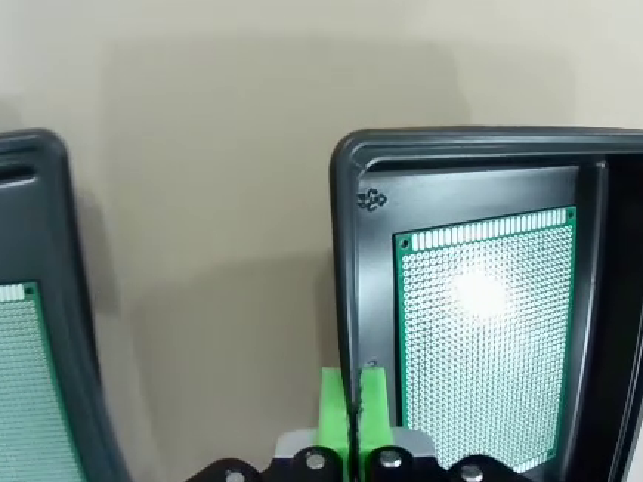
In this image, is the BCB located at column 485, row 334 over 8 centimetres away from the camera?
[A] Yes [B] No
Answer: A
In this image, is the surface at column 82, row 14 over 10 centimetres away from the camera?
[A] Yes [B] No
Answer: A
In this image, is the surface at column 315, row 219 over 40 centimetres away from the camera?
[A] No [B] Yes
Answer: A
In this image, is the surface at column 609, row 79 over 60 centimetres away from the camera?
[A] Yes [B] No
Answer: B
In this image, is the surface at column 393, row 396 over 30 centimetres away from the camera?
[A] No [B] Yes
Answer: A
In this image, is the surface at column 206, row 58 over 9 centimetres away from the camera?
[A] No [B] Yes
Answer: B
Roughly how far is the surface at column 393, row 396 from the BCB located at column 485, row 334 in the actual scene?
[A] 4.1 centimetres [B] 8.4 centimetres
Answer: A
